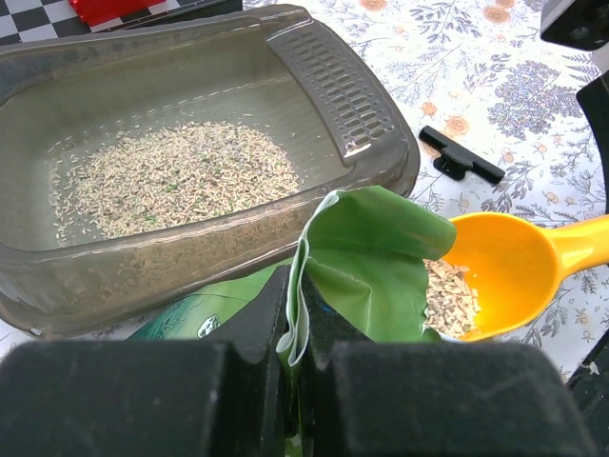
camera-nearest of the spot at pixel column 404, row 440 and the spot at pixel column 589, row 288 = The spot at pixel column 404, row 440.
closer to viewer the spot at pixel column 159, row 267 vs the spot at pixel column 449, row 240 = The spot at pixel column 449, row 240.
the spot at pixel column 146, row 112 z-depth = 407 mm.
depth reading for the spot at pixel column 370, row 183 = 282 mm.
